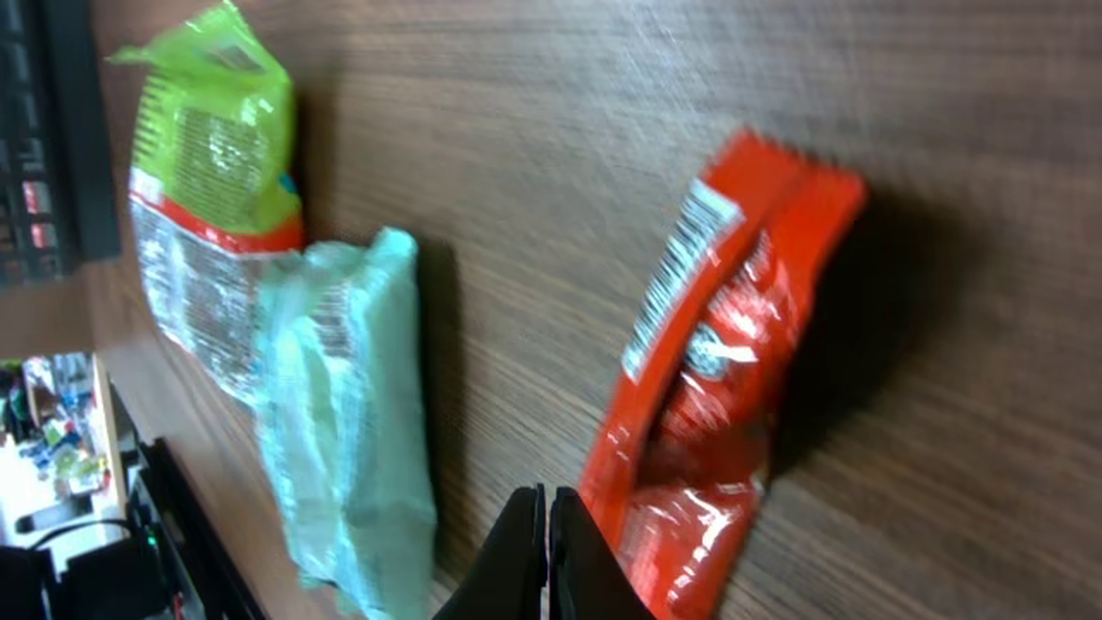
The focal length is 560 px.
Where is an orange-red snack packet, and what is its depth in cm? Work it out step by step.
Location: (675, 476)
Opposite edges: (625, 349), (775, 399)
Apparent size = √((775 − 625)² + (399 − 349)²) = 158 px
Real size ≈ 2.5 cm
Depth = focal length × real size / apparent size = 560 × 2.5 / 158 = 8.9 cm
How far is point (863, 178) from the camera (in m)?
0.08
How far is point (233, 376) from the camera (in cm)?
23.2
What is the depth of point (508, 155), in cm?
13.2
